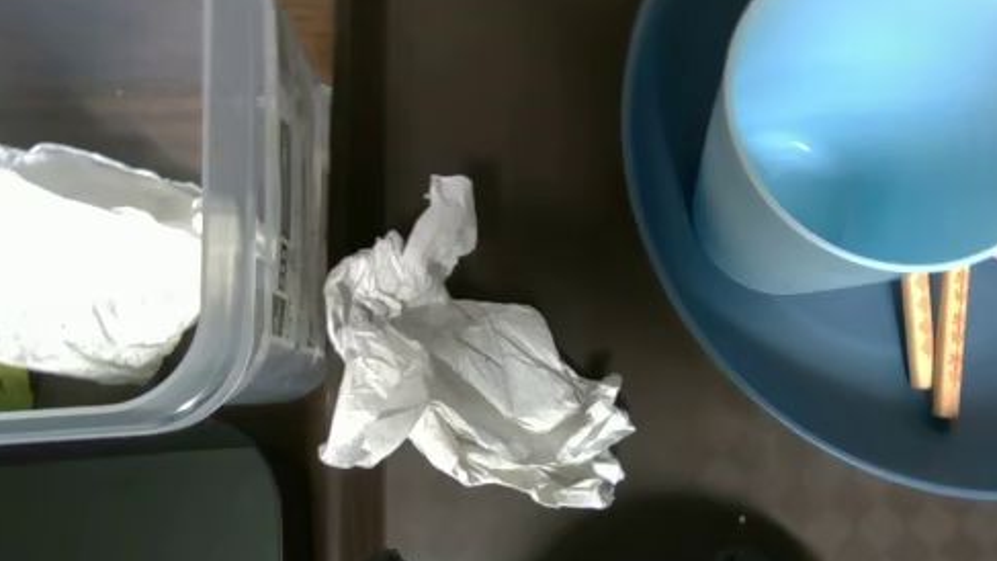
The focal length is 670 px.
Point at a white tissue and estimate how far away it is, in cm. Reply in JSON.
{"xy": [48, 281], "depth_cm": 18.5}
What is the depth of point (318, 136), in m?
0.201
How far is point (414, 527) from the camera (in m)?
0.214
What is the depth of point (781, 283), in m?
0.195
